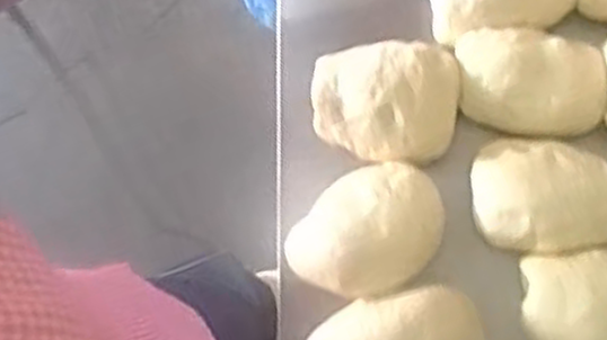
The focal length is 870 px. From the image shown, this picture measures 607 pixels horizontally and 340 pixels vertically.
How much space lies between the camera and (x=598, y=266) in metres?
0.410

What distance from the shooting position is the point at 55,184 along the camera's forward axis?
139.7 centimetres

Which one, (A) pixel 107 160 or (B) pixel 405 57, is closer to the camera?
(B) pixel 405 57

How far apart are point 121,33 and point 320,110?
3.366ft

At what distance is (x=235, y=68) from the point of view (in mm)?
1410

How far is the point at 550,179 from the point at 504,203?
25mm

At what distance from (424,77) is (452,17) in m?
0.041

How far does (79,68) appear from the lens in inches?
56.33

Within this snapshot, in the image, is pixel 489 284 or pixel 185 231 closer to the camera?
pixel 489 284

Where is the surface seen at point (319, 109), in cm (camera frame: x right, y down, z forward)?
(0.9, -3.1, 45.6)

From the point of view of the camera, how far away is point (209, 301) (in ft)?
2.952

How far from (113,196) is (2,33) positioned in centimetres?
30.0

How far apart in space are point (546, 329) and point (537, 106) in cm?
11.2

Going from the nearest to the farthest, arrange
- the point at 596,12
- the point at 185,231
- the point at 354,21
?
the point at 596,12, the point at 354,21, the point at 185,231

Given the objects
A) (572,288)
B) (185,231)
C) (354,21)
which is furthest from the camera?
(185,231)

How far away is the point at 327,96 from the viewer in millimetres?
451

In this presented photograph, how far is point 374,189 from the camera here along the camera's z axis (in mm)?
437

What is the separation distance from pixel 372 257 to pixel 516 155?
0.292 ft

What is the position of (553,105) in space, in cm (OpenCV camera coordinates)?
(12.7, -3.3, 42.9)

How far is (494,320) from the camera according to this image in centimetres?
44.0

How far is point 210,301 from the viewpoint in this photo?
0.900 meters

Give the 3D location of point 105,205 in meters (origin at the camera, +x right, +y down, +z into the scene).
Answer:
(-0.292, 0.053, 1.386)

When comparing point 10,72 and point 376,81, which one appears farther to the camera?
point 10,72
